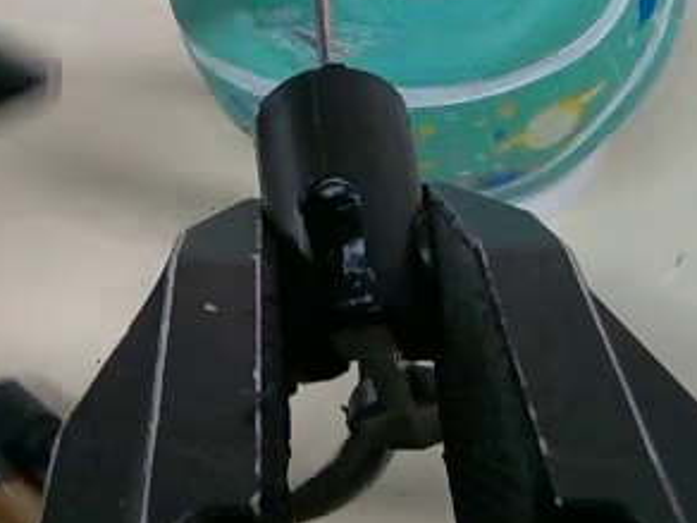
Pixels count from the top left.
**Judging from the image, how far is the surface at (650, 442) from the surface at (204, 268)?**
1.4 inches

**How far is it from the surface at (440, 400) over to the surface at (683, 442)?**
0.9 inches

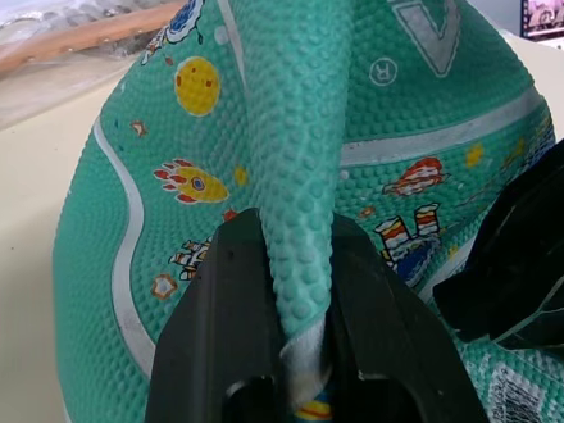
**Judging from the image, how far is the surface at (281, 399) from the surface at (118, 12)?**
17.5 inches

**How far is it from the surface at (464, 157) over to the surface at (8, 124)?**
11.8 inches

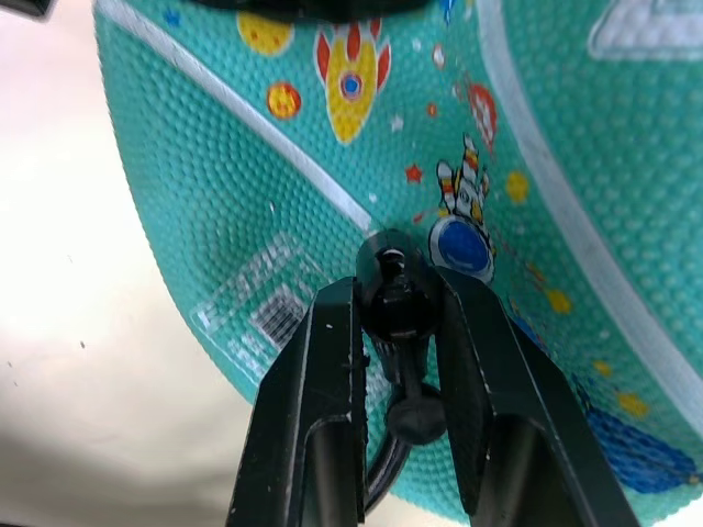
**Judging from the image, how far is the surface at (343, 245) from the surface at (375, 365)?**
1.2 inches

**How far is it from the surface at (499, 268) over to the surface at (629, 339)?**
1.1 inches

